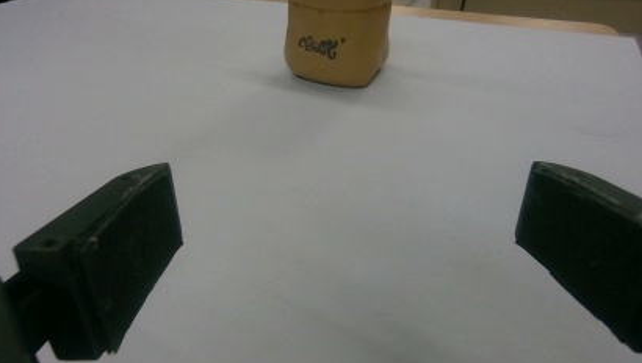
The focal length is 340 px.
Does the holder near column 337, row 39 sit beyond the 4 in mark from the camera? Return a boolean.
True
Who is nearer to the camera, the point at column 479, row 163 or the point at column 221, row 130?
The point at column 479, row 163
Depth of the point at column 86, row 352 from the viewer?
2.3 in
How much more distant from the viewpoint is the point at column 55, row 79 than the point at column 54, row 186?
4.4 in
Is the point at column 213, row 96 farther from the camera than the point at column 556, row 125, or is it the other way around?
The point at column 213, row 96
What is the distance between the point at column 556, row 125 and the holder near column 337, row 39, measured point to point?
6.1 in
